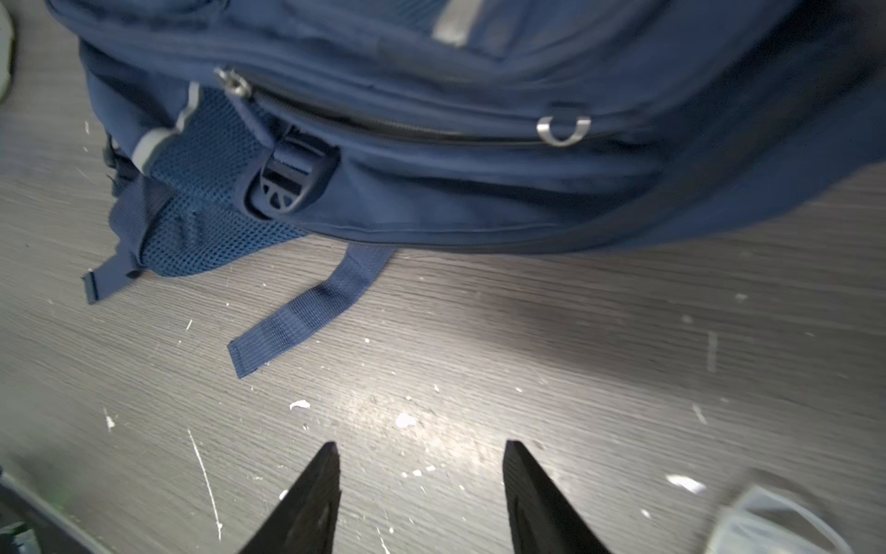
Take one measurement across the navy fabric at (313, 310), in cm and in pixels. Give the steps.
Physical size ≈ 2.6 cm
Edge pixels: (300, 294), (325, 324)
Size in pixels = sqrt((325 - 300)^2 + (324 - 294)^2) = 39 px
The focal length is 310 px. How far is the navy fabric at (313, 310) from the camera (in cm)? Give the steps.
Distance from the camera = focal length * physical size / size in pixels = 310 * 2.6 / 39 = 20.7 cm
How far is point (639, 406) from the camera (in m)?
0.14
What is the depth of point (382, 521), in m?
0.18
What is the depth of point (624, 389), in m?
0.14
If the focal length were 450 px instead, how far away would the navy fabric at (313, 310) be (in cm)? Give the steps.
Distance from the camera = focal length * physical size / size in pixels = 450 * 2.6 / 39 = 30.0 cm
